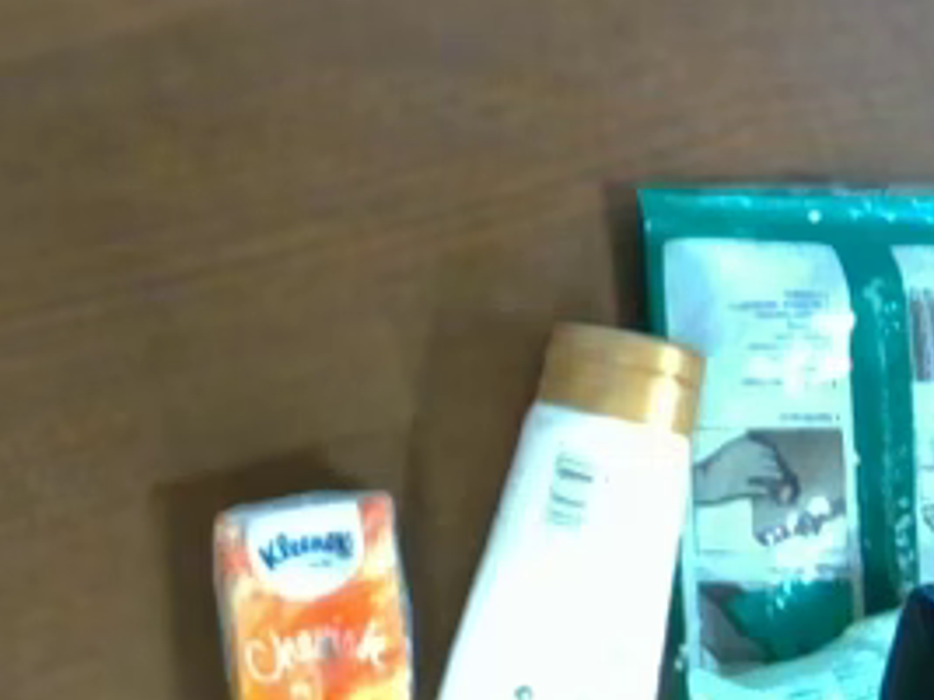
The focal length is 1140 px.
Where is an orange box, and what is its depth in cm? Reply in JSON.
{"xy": [316, 631], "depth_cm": 33.3}
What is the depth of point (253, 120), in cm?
38.8
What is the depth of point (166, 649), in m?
0.35
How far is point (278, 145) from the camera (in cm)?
38.7
